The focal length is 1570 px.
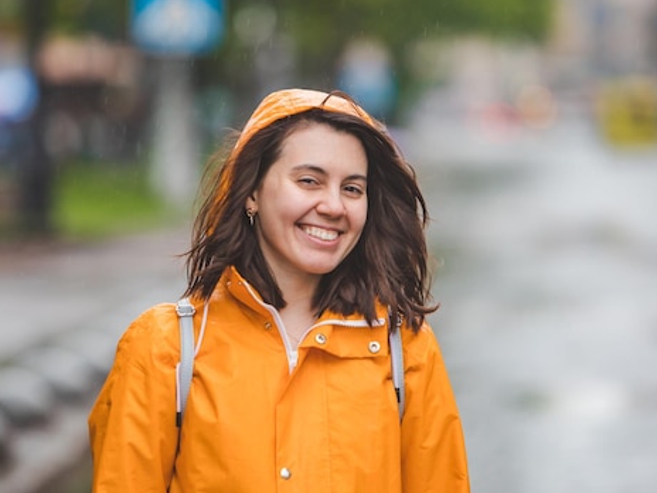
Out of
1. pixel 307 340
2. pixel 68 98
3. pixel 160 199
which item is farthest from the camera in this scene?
pixel 68 98

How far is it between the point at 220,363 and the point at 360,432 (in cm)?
31

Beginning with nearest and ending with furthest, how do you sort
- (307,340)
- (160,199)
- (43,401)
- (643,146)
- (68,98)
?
1. (307,340)
2. (43,401)
3. (160,199)
4. (68,98)
5. (643,146)

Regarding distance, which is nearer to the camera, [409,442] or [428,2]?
[409,442]

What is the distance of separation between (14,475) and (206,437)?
4812mm

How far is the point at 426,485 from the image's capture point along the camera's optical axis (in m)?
3.15

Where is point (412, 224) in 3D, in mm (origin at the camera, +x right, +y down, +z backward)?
(179, -47, -3346)

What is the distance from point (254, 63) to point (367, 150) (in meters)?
38.5

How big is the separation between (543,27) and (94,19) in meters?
27.0

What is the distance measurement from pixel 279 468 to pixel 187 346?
30 centimetres

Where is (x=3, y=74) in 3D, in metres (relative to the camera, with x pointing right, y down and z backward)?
(-7.37, -3.90, -35.61)

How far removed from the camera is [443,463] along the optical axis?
3.17 meters

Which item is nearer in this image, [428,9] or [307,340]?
[307,340]

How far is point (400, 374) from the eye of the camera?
3120 millimetres

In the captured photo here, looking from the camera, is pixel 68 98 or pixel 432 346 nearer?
pixel 432 346

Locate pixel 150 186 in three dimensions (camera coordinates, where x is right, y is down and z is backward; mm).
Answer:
(-3625, -1228, -32044)

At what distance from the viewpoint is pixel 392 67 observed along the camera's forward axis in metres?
59.7

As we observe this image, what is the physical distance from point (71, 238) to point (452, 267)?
17.7ft

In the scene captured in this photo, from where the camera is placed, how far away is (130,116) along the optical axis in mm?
43843

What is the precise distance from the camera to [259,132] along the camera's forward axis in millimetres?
3149

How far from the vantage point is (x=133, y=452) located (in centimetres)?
306

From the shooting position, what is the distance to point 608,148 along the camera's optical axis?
63.0 metres

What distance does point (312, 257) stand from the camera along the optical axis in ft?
10.3
